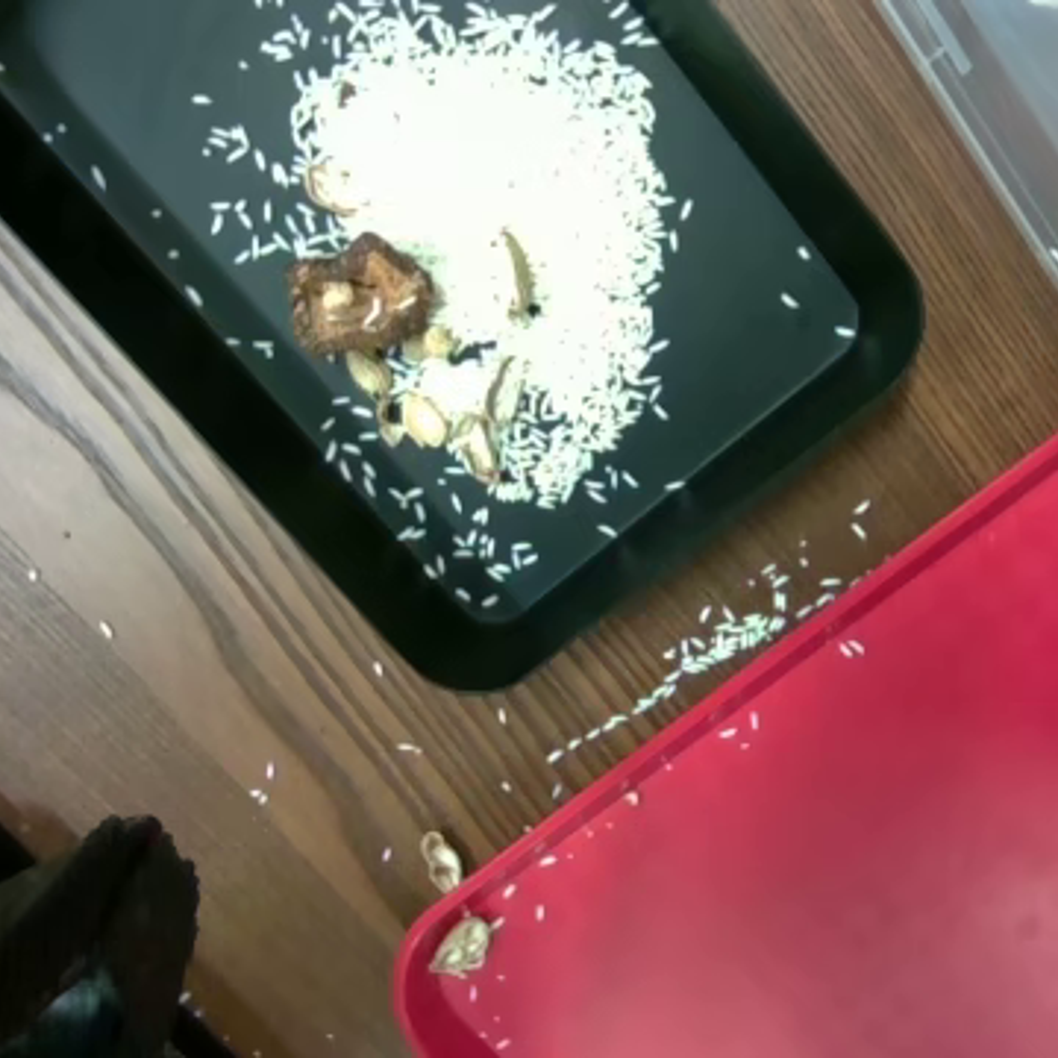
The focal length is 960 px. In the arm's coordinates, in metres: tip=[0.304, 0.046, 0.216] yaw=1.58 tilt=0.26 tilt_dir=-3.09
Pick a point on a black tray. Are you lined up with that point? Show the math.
Black tray: pixel (74, 113)
Spot straight below the gripper: (654, 498)
Gap right in the picture: about -0.182 m
Gap up in the picture: about 0.121 m
Picture right, in the arm's axes = (cos(yaw), sin(yaw)) = (cos(1.58), sin(1.58)) = (-0.009, 1.000)
Picture up, in the arm's axes = (-sin(yaw), cos(yaw)) = (-1.000, -0.009)
Move = gap right * picture right + gap up * picture up = -0.182 * (-0.009, 1.000) + 0.121 * (-1.000, -0.009) = (-0.119, -0.183) m
New position = tip + move = (0.304, 0.046) + (-0.119, -0.183) = (0.185, -0.137) m
Distance to move = sqrt((-0.119)^2 + (-0.183)^2) = 0.218 m
Lined up (within 0.02 m)? 0.218 >= 0.02, so no
